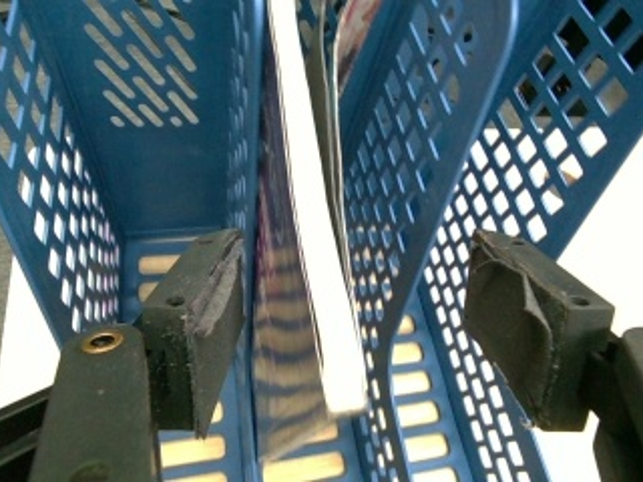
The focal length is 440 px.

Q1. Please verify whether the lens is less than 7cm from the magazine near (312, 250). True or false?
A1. false

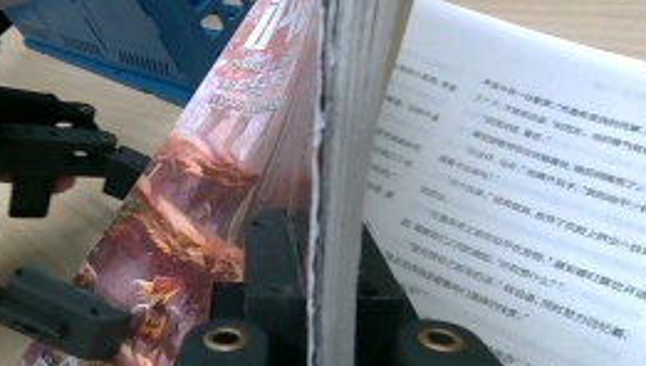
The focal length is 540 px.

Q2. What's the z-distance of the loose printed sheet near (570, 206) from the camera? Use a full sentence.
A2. Measured from the camera, the loose printed sheet near (570, 206) is 19.3cm away.

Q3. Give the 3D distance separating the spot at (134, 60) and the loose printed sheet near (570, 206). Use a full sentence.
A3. The 3D distance between the spot at (134, 60) and the loose printed sheet near (570, 206) comes to 25.0cm.

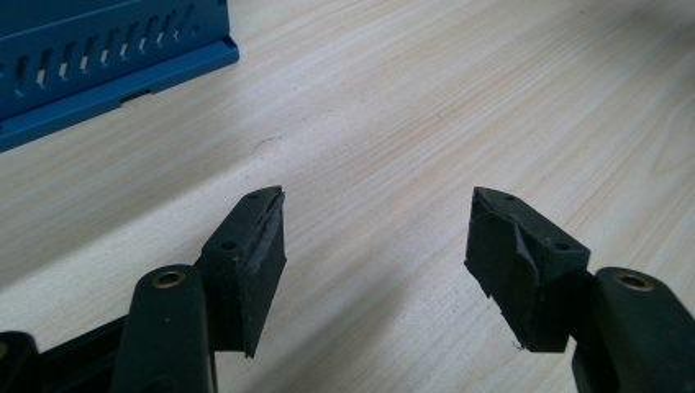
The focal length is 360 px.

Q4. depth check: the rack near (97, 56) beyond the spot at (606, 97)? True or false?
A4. false

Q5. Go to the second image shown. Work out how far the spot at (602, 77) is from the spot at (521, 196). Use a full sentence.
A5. In the real scene, the spot at (602, 77) and the spot at (521, 196) are separated by 6.5cm, point to point.

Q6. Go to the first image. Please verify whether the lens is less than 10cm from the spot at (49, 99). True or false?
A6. false

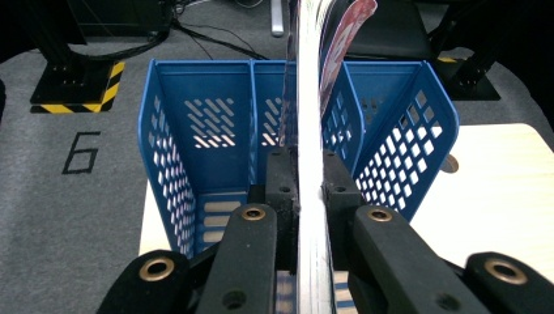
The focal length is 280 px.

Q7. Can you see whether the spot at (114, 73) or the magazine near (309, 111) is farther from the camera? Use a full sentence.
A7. Between the spot at (114, 73) and the magazine near (309, 111), the one lying at greater depth is the spot at (114, 73).

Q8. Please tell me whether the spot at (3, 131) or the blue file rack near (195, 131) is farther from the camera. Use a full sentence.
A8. Measured from the camera, the farther of the spot at (3, 131) and the blue file rack near (195, 131) is the spot at (3, 131).

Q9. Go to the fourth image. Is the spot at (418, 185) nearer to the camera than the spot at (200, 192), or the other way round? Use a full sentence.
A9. Out of the spot at (200, 192) and the spot at (418, 185), closest to the camera is the spot at (418, 185).

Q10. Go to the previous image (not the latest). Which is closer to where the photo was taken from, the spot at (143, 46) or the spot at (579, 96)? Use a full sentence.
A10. The nearer to the camera, of the spot at (143, 46) and the spot at (579, 96), is the spot at (143, 46).

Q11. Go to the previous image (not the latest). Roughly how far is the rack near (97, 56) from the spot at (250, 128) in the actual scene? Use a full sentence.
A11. distance from the rack near (97, 56) to the spot at (250, 128) is roughly 5.4cm

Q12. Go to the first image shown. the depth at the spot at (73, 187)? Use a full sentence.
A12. The distance from the camera to the spot at (73, 187) is 22.6cm.

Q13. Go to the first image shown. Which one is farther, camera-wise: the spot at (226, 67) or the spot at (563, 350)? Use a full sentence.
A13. Between the spot at (226, 67) and the spot at (563, 350), the more distant from the lens is the spot at (226, 67).

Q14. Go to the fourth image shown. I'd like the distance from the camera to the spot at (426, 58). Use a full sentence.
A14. The picture puts the spot at (426, 58) at a depth of 109.6cm.

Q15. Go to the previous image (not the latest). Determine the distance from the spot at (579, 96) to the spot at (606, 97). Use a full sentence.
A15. A straight line from the spot at (579, 96) to the spot at (606, 97) would be 1.9cm long.

